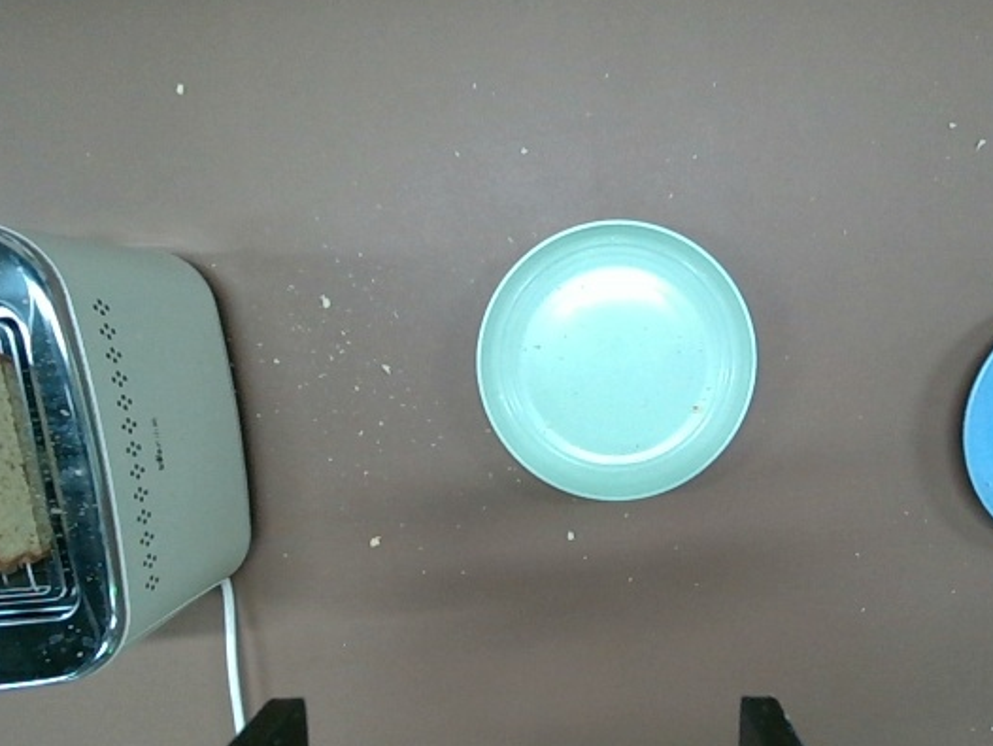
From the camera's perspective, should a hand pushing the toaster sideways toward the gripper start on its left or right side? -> Left
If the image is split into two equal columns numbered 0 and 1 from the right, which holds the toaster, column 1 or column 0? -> Column 1
